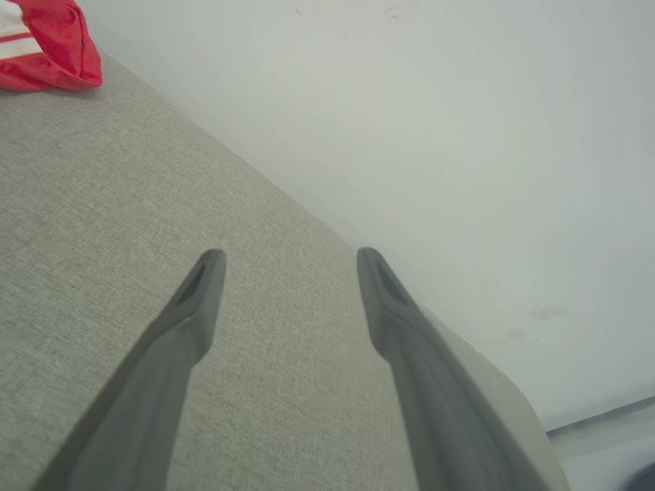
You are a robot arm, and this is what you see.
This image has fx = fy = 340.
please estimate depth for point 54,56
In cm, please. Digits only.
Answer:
25.1
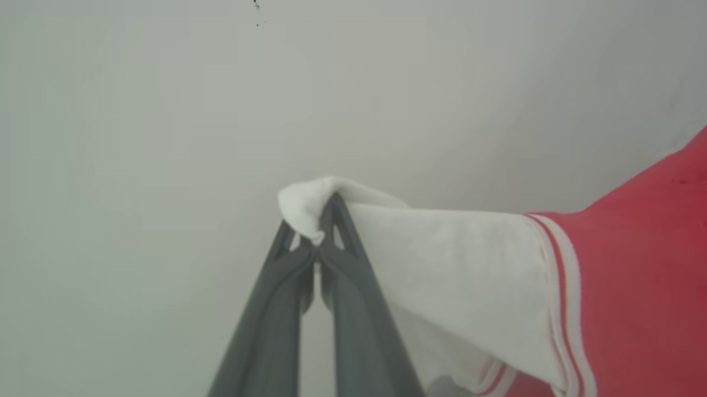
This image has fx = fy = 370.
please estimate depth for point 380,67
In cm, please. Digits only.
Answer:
38.4
